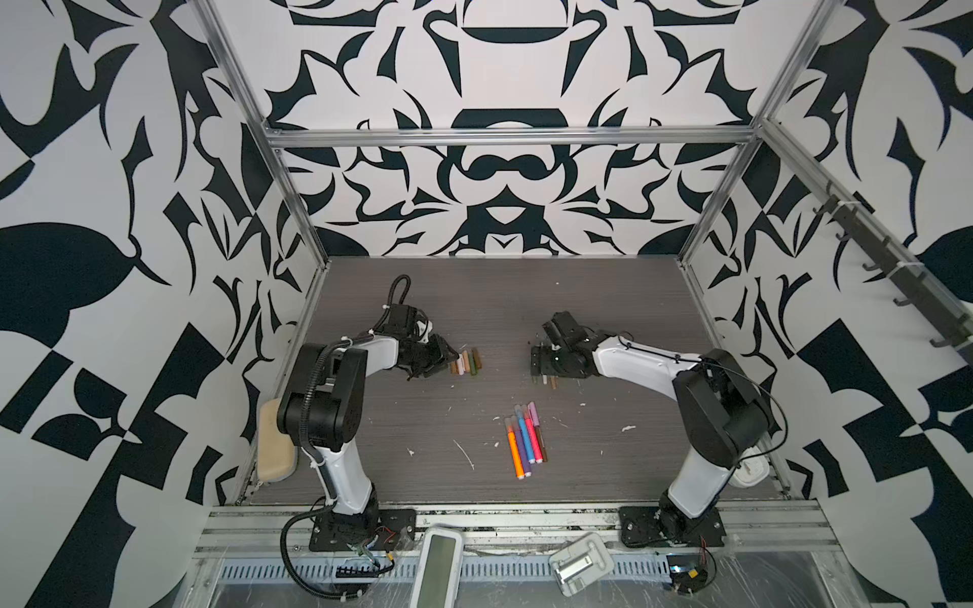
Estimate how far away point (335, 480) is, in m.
0.574
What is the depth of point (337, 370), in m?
0.523
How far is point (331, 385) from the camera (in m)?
0.514
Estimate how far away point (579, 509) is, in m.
0.787
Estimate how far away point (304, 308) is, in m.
1.175
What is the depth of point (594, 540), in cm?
72.6
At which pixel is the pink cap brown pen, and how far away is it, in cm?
(535, 416), 89.3 cm
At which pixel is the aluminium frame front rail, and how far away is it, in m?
(484, 529), 0.763 m
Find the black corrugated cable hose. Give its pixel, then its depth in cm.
(328, 501), 61.9 cm
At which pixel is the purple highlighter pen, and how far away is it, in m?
(519, 444), 0.851 m
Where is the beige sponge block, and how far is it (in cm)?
(273, 465), 80.1 cm
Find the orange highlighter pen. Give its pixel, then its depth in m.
(515, 456), 0.836 m
